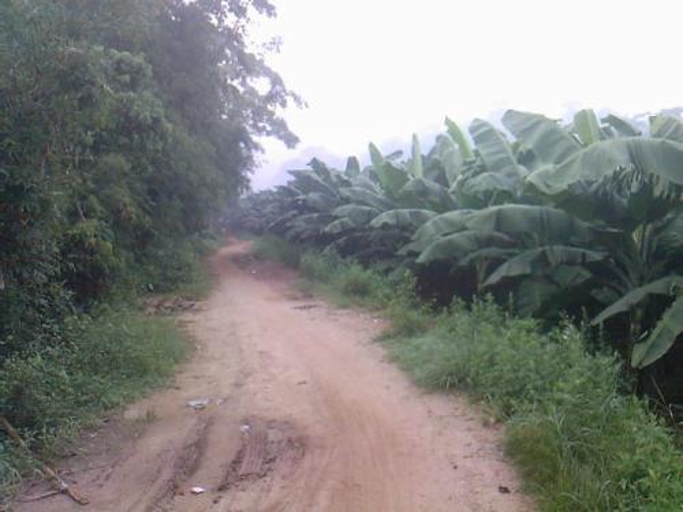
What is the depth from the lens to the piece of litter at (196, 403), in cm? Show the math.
Opposite edges: (186, 405), (209, 402)
Actual span across the line of sight ≈ 21.1 cm
Span in pixels = √((209 - 186)² + (405 - 402)²) = 23 px
Focal length ≈ 670 px
Depth = focal length · actual span / span in pixels = 670 · 21.1 / 23 = 614.7 cm
